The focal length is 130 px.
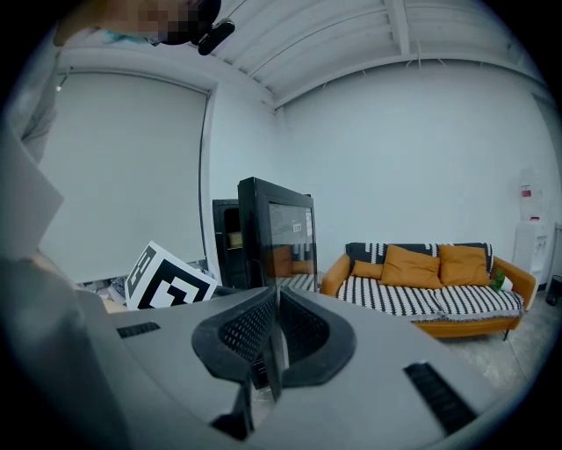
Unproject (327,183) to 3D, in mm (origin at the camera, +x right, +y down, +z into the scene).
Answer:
(518, -469, 1474)

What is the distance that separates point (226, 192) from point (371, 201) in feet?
4.707

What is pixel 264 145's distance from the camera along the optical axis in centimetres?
159.2

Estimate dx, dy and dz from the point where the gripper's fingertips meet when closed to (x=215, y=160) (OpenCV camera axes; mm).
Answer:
(-622, -641, 987)

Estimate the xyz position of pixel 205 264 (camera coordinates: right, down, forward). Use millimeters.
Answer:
(-818, 444, 1260)

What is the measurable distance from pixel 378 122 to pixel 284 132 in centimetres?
127.0

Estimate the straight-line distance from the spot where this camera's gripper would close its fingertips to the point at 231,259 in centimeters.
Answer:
34.6

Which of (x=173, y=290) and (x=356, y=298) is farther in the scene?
(x=356, y=298)

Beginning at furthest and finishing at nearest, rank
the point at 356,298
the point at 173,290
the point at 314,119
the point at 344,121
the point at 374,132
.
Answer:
the point at 314,119, the point at 344,121, the point at 374,132, the point at 356,298, the point at 173,290

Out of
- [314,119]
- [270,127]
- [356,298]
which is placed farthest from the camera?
[270,127]

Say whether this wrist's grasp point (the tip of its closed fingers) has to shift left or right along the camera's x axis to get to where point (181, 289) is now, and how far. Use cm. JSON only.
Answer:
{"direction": "left", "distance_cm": 9.3}

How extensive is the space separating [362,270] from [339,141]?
1406 millimetres

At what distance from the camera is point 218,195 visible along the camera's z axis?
1123mm

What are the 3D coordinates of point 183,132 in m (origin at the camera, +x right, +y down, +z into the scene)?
(-1.014, -0.934, 1.011)

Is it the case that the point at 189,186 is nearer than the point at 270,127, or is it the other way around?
the point at 189,186

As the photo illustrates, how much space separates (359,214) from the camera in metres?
1.280

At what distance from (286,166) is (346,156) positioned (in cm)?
81.5

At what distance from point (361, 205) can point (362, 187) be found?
0.185 meters

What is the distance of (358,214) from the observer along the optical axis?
1.286 metres

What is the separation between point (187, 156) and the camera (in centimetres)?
107.3

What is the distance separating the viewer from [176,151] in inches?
38.66

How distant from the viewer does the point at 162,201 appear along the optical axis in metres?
0.930

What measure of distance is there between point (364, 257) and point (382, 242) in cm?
24.4

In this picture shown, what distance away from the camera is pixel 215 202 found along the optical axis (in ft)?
1.250

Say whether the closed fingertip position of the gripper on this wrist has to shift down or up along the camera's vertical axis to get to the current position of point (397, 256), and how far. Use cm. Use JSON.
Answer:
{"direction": "down", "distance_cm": 22.9}

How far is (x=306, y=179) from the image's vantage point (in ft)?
5.328

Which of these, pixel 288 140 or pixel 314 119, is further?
pixel 288 140
